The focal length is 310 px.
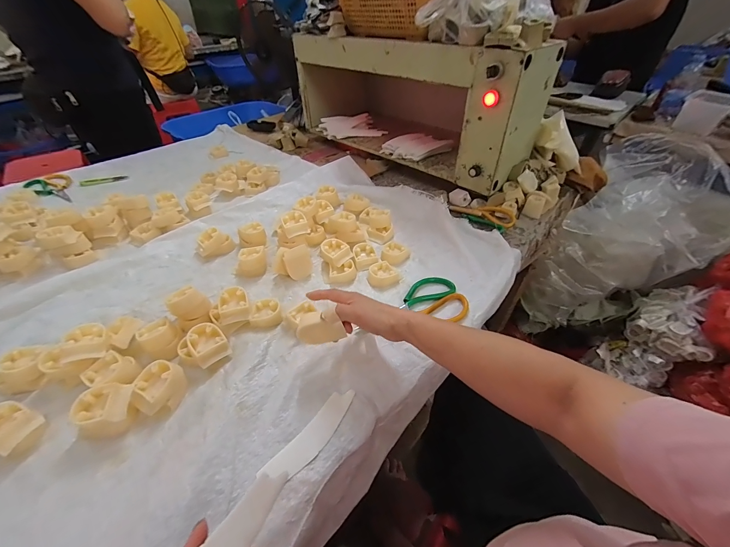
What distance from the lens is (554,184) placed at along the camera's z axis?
0.738 m

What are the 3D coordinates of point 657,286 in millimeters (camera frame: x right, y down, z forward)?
(1031, 48, 1098)

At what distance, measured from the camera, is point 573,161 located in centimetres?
78.7

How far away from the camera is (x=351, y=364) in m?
0.455

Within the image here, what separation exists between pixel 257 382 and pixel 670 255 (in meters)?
1.201

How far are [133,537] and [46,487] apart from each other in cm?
14.3

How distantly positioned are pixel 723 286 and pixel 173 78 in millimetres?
3091

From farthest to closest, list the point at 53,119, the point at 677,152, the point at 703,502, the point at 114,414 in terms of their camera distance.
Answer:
1. the point at 53,119
2. the point at 677,152
3. the point at 114,414
4. the point at 703,502

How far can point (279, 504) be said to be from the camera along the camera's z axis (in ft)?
1.101

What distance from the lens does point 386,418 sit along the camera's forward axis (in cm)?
41.3

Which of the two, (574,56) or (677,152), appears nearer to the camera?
(677,152)

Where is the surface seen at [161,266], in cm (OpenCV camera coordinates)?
(-41.7, -1.5, 63.7)

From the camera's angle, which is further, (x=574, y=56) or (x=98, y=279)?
(x=574, y=56)

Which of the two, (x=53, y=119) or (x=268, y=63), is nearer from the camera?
(x=53, y=119)

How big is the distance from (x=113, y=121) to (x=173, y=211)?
0.762m

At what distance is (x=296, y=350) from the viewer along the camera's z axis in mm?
474

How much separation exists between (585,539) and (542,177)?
0.701 metres

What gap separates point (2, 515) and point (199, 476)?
0.671 feet

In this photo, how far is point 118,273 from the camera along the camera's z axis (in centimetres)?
60.7

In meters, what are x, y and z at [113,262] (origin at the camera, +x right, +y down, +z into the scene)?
(-0.507, -0.022, 0.625)

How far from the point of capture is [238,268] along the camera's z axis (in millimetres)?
599

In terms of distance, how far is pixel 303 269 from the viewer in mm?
589

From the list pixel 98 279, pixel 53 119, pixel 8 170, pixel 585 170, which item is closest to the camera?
pixel 98 279
